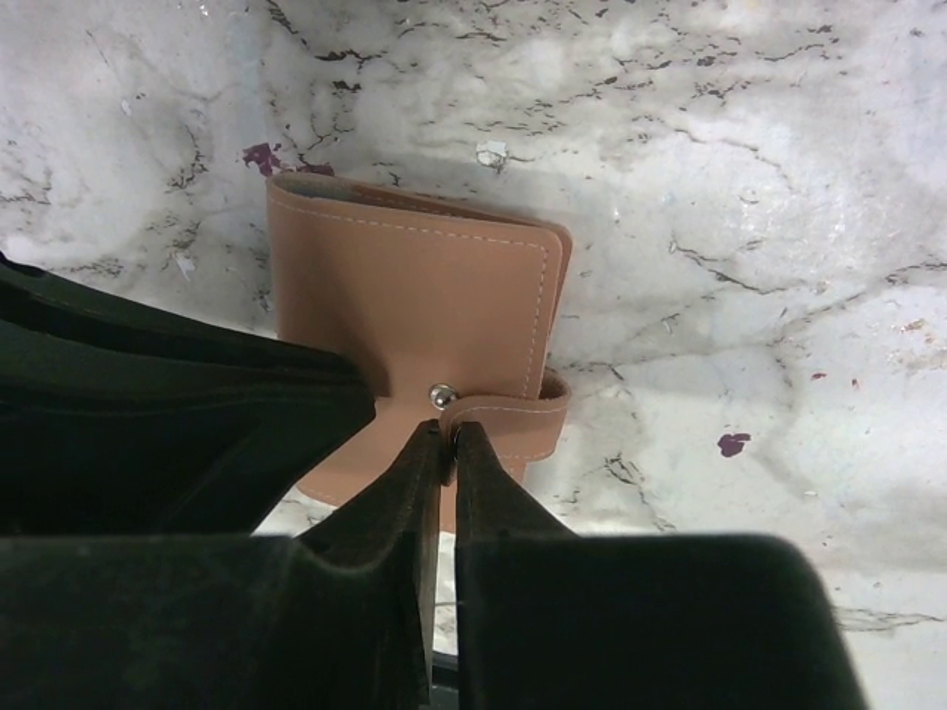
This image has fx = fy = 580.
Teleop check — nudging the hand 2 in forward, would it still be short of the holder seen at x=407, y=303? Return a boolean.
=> false
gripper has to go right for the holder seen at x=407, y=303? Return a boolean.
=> false
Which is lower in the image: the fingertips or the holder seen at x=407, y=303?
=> the fingertips
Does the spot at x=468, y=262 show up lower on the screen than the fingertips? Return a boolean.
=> false
